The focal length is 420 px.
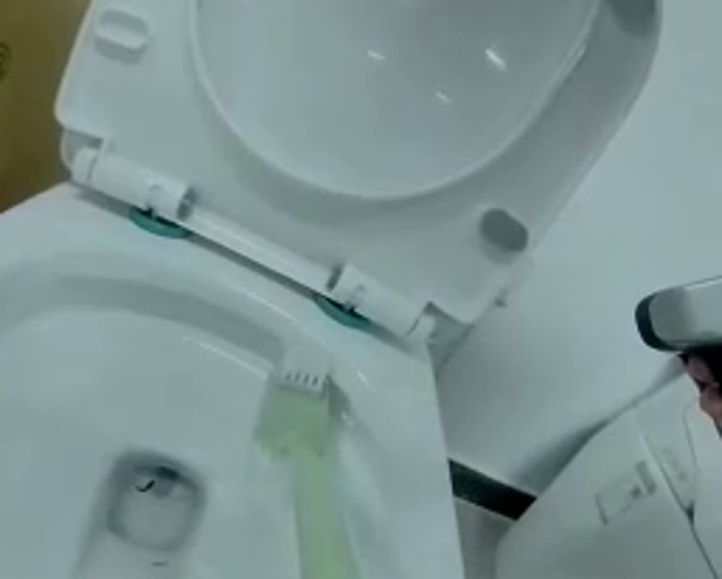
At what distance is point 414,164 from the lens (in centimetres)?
30.4

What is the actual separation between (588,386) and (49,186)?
856 millimetres

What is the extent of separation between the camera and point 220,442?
1.128 feet

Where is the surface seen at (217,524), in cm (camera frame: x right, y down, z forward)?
(-12.4, 19.6, 31.0)

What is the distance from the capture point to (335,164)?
30.5cm

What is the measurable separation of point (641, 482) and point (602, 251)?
340mm

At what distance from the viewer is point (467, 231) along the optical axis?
31.9 cm

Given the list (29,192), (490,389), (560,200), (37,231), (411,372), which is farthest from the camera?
(490,389)

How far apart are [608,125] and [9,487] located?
47.7cm

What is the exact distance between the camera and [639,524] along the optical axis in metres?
0.476

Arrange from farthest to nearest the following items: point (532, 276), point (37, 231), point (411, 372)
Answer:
point (532, 276)
point (411, 372)
point (37, 231)

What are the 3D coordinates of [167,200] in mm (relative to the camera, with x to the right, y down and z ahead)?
(-138, -69, 299)

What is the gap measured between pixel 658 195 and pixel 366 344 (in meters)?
0.504

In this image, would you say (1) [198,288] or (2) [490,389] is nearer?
(1) [198,288]

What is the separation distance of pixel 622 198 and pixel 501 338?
272mm

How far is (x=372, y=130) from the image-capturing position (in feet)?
0.990

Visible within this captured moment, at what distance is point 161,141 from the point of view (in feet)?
0.967

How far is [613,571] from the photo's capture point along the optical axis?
0.467m

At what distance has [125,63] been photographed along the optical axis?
0.269 metres

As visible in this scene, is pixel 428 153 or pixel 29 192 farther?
pixel 29 192

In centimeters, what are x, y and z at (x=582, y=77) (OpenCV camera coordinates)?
(15.0, -15.2, 28.1)

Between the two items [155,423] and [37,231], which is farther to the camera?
[155,423]

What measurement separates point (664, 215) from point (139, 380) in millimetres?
696
